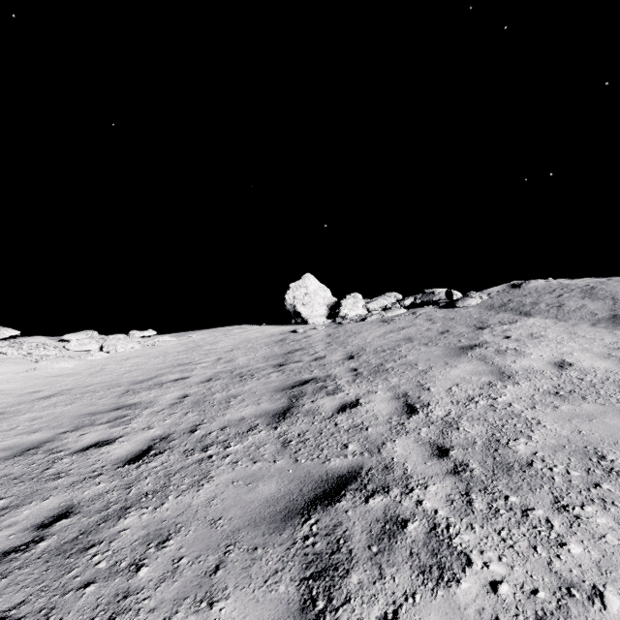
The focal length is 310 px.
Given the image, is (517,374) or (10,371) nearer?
(517,374)

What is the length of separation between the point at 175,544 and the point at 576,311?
1162 centimetres

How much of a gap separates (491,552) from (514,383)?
3934 mm

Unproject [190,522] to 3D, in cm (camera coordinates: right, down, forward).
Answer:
(-109, 194, 283)

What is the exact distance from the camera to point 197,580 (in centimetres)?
216

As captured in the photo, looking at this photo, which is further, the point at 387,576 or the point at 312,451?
the point at 312,451

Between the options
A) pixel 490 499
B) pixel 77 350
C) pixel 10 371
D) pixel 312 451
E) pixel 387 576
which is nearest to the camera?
pixel 387 576

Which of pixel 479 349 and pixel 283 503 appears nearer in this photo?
pixel 283 503

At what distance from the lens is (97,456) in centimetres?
459

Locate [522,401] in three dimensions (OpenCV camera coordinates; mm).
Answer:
(3167, 1364, 4617)

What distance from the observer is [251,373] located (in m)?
8.88

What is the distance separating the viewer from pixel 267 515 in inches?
109

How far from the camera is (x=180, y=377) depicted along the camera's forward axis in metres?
9.37

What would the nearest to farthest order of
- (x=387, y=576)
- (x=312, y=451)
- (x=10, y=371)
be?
(x=387, y=576) < (x=312, y=451) < (x=10, y=371)

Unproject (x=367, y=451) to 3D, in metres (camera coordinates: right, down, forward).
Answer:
(0.69, 1.71, 3.73)

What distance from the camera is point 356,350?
997cm

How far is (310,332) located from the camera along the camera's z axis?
14.7 m

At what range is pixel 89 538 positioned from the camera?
9.22ft

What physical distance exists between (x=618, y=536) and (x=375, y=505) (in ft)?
5.46

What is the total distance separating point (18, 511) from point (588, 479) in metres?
5.65

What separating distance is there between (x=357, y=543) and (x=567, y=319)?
32.3 ft

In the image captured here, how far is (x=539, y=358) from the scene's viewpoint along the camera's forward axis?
6266 mm

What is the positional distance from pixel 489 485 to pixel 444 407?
2.01 metres
